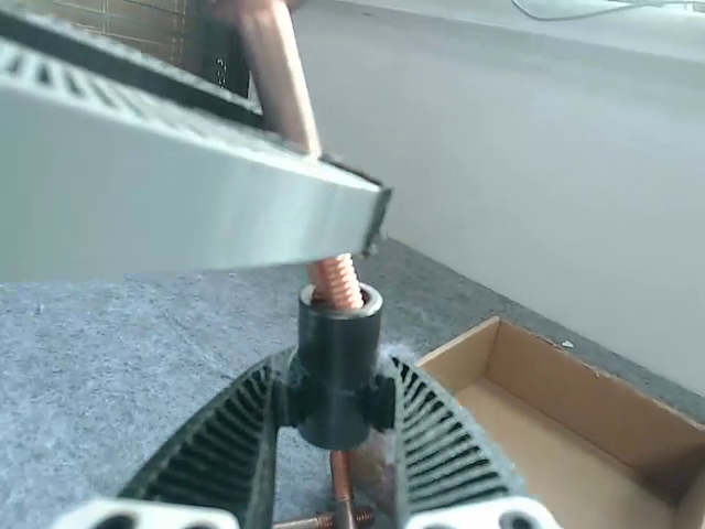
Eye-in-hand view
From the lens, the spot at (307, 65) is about 0.619 meters away.
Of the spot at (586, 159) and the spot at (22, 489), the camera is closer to the spot at (22, 489).
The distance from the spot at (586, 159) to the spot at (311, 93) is 0.349 meters.
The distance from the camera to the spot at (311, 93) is 0.625 meters.
